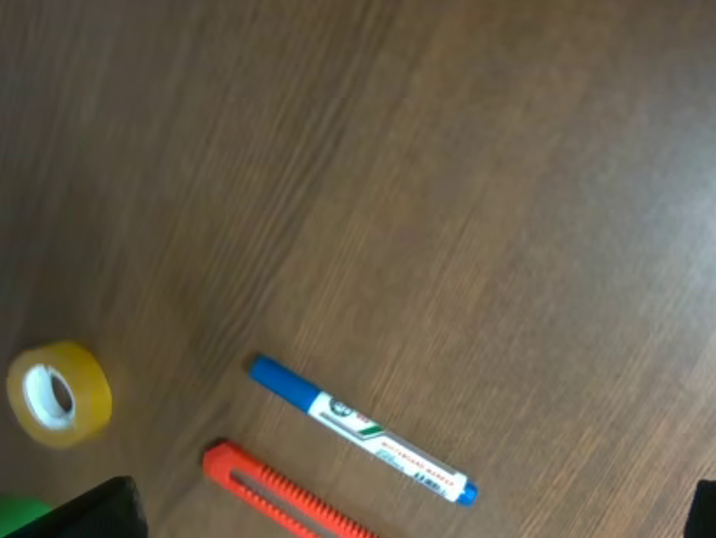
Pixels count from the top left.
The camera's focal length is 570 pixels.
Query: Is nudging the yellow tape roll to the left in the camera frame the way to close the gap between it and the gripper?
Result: No
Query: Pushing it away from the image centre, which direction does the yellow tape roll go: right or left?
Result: Left
